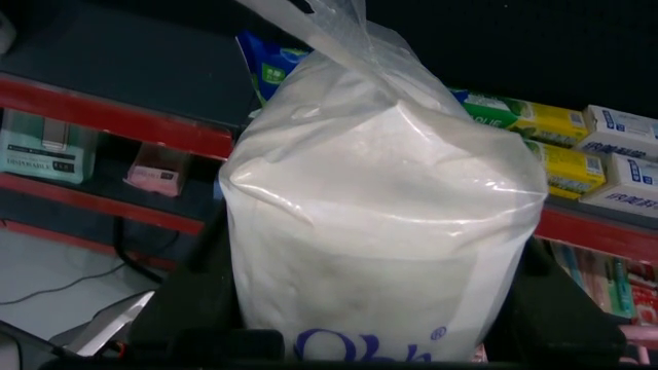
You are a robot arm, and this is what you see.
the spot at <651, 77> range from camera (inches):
19.6
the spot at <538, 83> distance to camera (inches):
19.0
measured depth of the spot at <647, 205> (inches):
14.5
